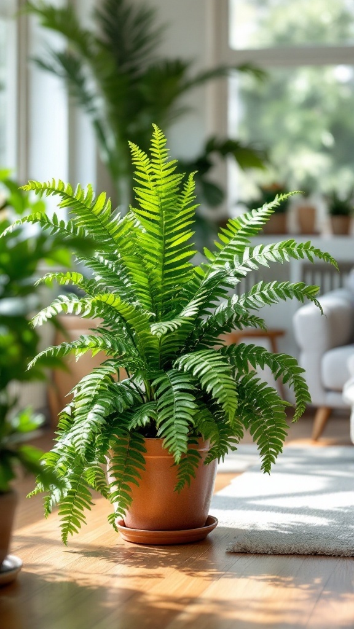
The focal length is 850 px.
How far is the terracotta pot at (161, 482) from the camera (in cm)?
240.0
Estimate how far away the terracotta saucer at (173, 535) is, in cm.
242.6
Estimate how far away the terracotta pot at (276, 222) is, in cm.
546.9
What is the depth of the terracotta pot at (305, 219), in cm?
546.5
